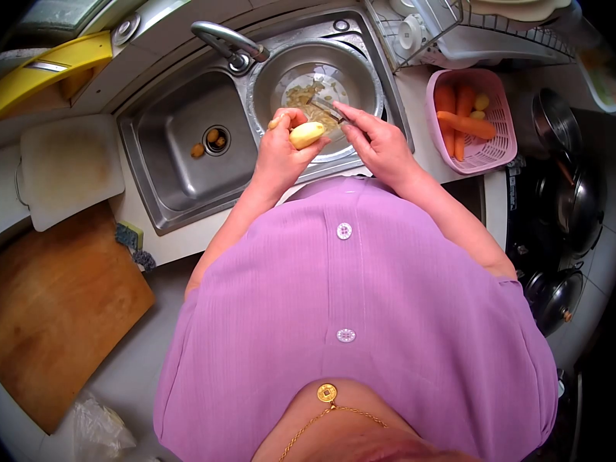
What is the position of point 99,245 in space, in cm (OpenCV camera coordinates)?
(-65.6, 3.5, 52.6)

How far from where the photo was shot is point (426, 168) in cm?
51.3

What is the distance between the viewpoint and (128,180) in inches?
21.69

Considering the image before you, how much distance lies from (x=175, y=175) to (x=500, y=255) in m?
0.882

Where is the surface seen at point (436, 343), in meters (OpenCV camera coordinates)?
(0.098, 0.084, 0.144)

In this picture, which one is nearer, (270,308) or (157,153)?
(270,308)

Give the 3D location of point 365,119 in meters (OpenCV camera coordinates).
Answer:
(0.072, -0.142, 0.271)

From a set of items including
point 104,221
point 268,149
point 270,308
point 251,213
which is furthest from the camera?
point 104,221

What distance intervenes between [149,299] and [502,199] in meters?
1.247

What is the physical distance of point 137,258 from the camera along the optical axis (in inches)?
23.14

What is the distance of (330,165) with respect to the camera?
0.563 meters

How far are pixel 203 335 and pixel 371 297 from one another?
5.86 inches

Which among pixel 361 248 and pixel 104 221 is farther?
pixel 104 221

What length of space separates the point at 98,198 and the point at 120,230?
5.33 inches

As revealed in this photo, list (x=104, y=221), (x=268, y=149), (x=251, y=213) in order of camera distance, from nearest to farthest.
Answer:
(x=268, y=149) → (x=251, y=213) → (x=104, y=221)

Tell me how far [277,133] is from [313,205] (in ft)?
0.393

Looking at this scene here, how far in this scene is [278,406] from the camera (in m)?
0.136

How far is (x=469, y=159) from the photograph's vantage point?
0.469 m

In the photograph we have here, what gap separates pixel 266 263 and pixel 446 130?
1.621 ft

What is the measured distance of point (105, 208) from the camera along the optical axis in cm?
56.6

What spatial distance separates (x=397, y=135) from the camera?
0.895 feet

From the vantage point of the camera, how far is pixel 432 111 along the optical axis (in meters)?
0.388
